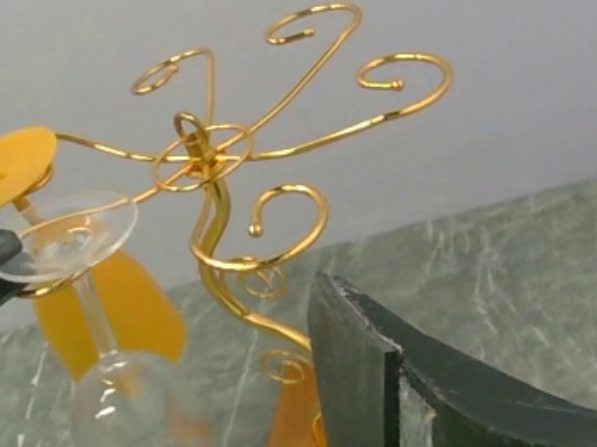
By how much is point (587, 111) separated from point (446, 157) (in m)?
0.130

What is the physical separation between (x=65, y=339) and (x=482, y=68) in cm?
44.4

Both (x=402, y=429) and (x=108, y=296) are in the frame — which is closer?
(x=402, y=429)

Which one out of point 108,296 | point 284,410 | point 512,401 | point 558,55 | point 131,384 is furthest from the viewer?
point 558,55

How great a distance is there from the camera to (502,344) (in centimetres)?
64.5

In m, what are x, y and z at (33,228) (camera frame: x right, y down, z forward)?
(-0.123, 0.003, 0.328)

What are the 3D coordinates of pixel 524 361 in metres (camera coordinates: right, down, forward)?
(0.176, 0.109, 0.628)

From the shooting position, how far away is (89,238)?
313 mm

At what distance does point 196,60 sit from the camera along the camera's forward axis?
0.658 m

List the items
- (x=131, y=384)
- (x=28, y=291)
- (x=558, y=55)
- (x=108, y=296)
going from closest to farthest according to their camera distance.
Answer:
(x=28, y=291) → (x=131, y=384) → (x=108, y=296) → (x=558, y=55)

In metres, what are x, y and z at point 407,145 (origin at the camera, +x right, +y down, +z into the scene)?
(0.101, -0.076, 0.734)

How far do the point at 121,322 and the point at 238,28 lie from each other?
1.038ft

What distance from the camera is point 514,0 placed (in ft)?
2.138

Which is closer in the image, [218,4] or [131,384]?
[131,384]

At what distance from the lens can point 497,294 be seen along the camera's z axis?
68.7cm

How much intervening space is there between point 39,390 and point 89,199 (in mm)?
492

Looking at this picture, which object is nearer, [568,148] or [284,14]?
[284,14]

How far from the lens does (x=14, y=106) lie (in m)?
0.670

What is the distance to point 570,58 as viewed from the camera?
0.689 meters

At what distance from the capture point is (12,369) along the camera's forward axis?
2.587 ft

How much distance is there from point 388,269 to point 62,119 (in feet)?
1.149

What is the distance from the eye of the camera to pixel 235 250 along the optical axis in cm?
79.5

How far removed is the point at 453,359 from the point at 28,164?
1.097 ft
